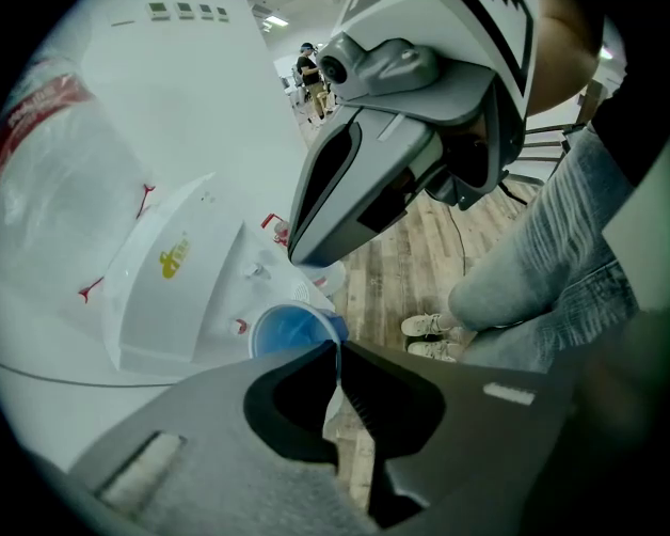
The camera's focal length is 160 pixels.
Prompt: Point (x=356, y=162) is less than 0.03 metres from camera, true?
Response: No

Prompt: Point (x=401, y=327) is less than 1 metre from camera, true?
Response: Yes

Prompt: The blue cup at (x=290, y=329) is less than 0.2 metres from camera, true?
Response: Yes

Prompt: Point (x=306, y=123) is less than 6 metres from camera, true?
Response: Yes

